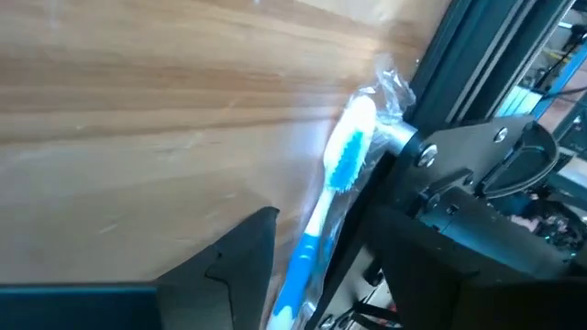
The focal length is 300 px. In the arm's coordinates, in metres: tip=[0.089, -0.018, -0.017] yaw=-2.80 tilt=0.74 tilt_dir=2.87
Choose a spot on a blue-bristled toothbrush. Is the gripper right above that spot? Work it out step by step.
Blue-bristled toothbrush: pixel (346, 163)
Spot straight below the gripper: (305, 192)
Error right in the picture ≈ 0.016 m
Error up in the picture ≈ 0.011 m
Picture right, in the arm's axes = (cos(yaw), sin(yaw)) = (cos(-2.80), sin(-2.80)) = (-0.942, -0.335)
Picture up, in the arm's axes = (-sin(yaw), cos(yaw)) = (0.335, -0.942)
Move = error right · picture right + error up · picture up = 0.016 · (-0.942, -0.335) + 0.011 · (0.335, -0.942) = (-0.011, -0.016) m
Target = tip + move = (0.089, -0.018) + (-0.011, -0.016) = (0.078, -0.034) m
Distance to move = √((-0.011)² + (-0.016)²) = 0.019 m
Lined up (within 0.02 m)? 0.019 < 0.02, so yes
